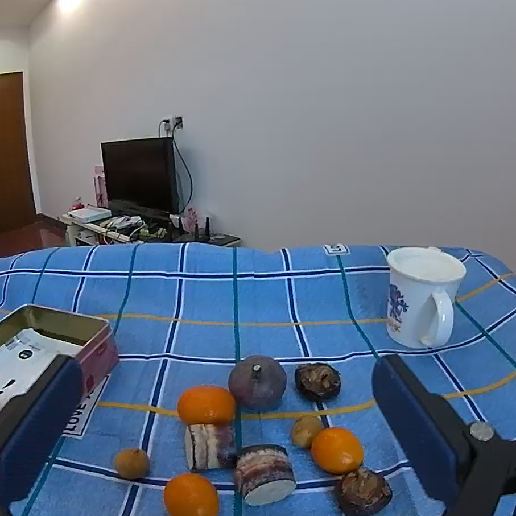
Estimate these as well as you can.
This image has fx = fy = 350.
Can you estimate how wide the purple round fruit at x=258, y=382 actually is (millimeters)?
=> Approx. 51 millimeters
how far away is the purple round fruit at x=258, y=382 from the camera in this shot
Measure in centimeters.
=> Approx. 28.0 centimeters
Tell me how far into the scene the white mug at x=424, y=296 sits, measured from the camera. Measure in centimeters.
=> Approx. 32.9 centimeters
